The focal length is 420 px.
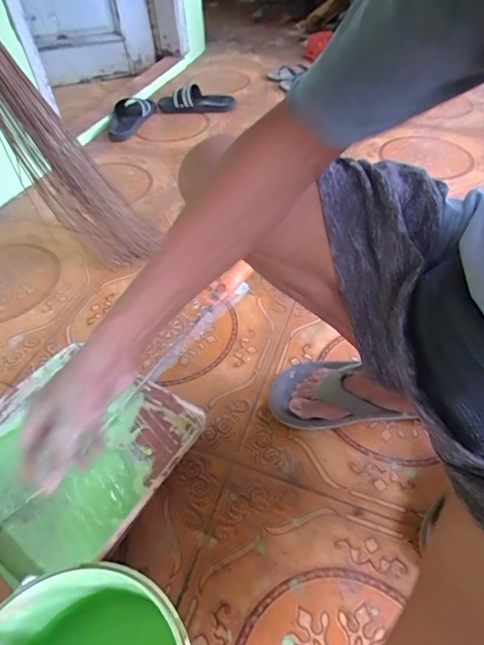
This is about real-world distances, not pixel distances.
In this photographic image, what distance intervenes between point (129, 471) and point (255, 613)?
0.227m

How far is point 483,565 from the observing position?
31.2 cm

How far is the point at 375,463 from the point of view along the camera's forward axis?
59.4cm

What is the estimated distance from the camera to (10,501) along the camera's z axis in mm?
557

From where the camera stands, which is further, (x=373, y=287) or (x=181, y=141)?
(x=181, y=141)

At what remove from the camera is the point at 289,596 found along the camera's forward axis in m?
0.495

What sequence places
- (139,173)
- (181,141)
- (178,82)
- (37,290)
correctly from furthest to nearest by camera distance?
1. (178,82)
2. (181,141)
3. (139,173)
4. (37,290)

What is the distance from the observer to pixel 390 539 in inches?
20.88

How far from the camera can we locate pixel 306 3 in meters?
2.130

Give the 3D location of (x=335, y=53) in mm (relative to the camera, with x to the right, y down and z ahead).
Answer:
(63, -182, 277)

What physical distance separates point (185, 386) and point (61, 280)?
395mm

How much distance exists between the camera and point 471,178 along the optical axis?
1122mm

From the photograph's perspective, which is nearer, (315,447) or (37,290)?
(315,447)

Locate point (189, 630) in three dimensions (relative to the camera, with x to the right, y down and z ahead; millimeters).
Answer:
(-59, 344, 473)

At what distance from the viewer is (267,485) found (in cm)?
57.7

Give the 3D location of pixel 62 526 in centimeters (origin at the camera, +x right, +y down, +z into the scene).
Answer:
(-22.8, 25.9, 53.4)

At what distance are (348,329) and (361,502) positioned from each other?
232mm

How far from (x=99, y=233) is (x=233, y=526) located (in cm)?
67.5

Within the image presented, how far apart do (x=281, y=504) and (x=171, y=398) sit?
21.0cm

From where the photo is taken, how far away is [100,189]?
0.970m

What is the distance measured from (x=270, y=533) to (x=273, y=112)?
0.486 m

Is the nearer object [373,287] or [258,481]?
[373,287]

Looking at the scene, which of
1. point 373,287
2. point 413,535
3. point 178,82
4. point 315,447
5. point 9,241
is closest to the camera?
point 373,287
